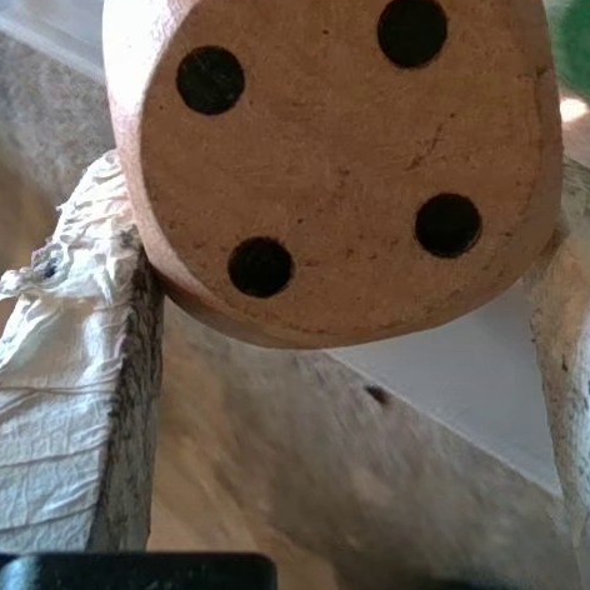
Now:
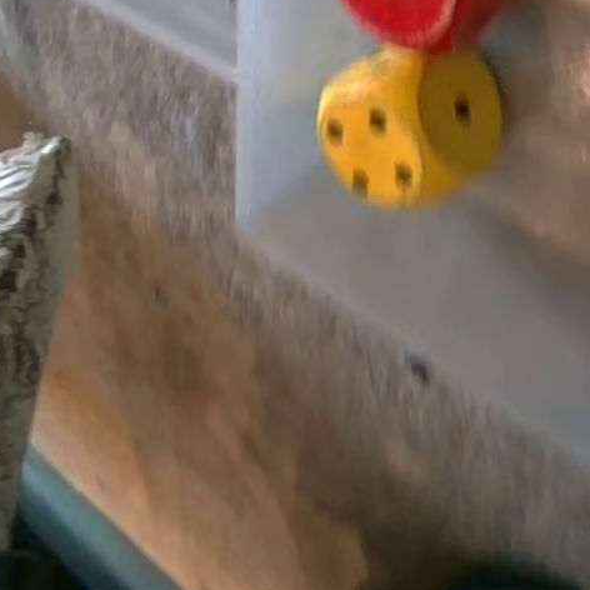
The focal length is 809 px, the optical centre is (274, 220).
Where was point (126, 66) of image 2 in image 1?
[94, 117]
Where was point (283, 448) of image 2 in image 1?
[254, 482]
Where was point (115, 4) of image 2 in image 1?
[82, 54]
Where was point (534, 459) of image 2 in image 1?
[489, 472]
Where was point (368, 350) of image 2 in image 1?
[329, 375]
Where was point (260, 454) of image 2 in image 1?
[233, 490]
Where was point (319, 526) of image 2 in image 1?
[293, 561]
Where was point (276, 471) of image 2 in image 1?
[250, 507]
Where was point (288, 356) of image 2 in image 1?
[255, 388]
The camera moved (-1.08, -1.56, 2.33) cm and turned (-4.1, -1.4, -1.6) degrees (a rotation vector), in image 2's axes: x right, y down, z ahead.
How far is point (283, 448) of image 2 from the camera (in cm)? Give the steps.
Match in image 1: (254, 482)
Lens distortion: small
Corrected for the turn = (254, 482) rotated by (4.1, 1.4, 1.6) degrees = (268, 419)
Disparity in y = 419 - 448 = -29 px
Pixels from centre = 419 - 220 = 199 px
Depth = (focal length * move down - pixels from centre * move ahead) / disparity = (809 * (-1.56) - 199 * 2.33) / (-29) = (-1262.04 - 463.67) / (-29) = -1725.71 / (-29) = 59.5 cm
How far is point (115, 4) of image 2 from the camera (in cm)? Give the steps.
Match in image 1: (82, 54)
Lens distortion: small
Corrected for the turn = (82, 54) rotated by (4.1, 1.4, 1.6) degrees = (105, -11)
Disparity in y = -11 - 4 = -15 px
Pixels from centre = -11 - 220 = -231 px
Depth = (focal length * move down - pixels from centre * move ahead) / disparity = (809 * (-1.56) - (-231) * 2.33) / (-15) = (-1262.04 - (-538.23)) / (-15) = -723.81 / (-15) = 48.3 cm
